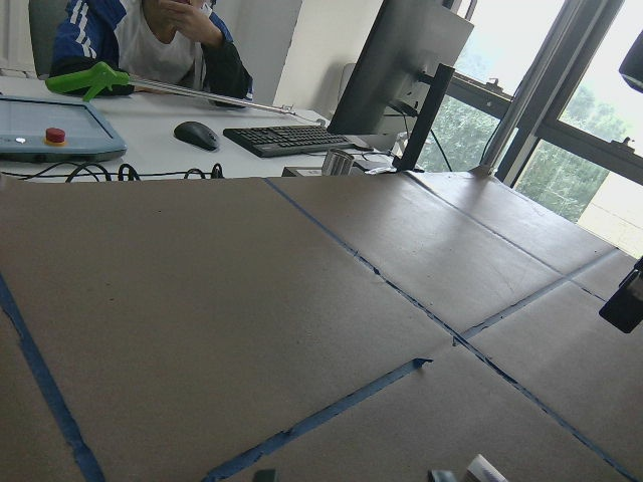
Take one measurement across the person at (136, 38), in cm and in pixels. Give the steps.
Physical size ≈ 45.2 cm
Endpoints: (58, 29), (237, 50)
Apparent size = √((237 − 58)² + (50 − 29)²) = 180 px
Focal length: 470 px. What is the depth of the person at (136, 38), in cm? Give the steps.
Depth = focal length × physical size ÷ apparent size = 470 × 45.2 ÷ 180 = 118.0 cm
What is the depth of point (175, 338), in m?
0.398
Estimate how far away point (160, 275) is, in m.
0.463
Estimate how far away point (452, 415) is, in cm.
42.9
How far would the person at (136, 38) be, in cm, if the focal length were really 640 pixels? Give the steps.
Depth = focal length × physical size ÷ apparent size = 640 × 45.2 ÷ 180 = 160.7 cm
